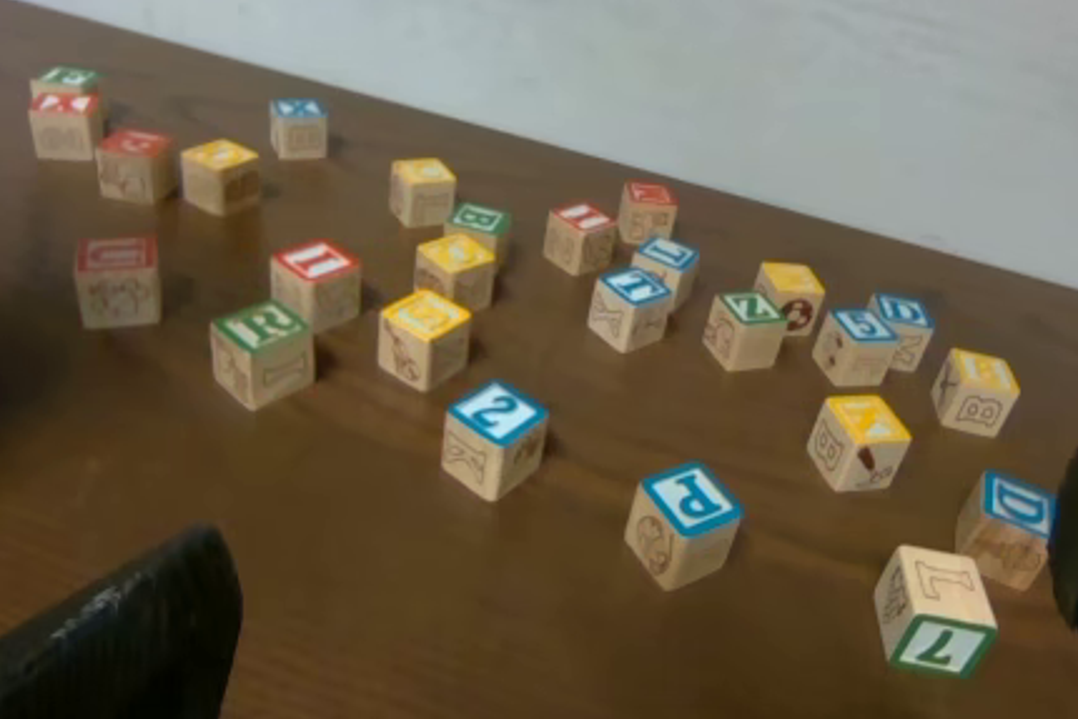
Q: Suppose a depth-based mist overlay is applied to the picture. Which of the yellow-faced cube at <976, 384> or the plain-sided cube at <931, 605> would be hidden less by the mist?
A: the plain-sided cube
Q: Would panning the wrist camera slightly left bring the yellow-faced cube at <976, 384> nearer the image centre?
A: no
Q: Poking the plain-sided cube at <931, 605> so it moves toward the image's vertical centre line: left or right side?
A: right
